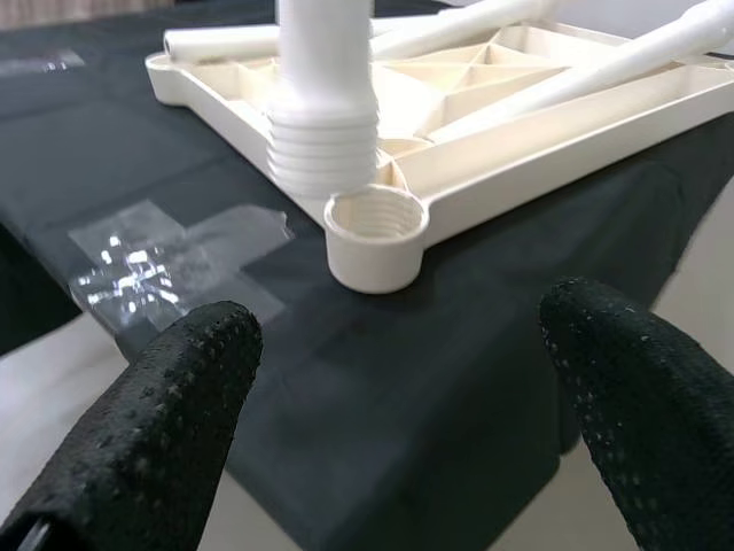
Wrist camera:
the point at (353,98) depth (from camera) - 21.5 cm
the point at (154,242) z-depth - 27.0 cm
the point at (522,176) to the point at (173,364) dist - 25.7 cm
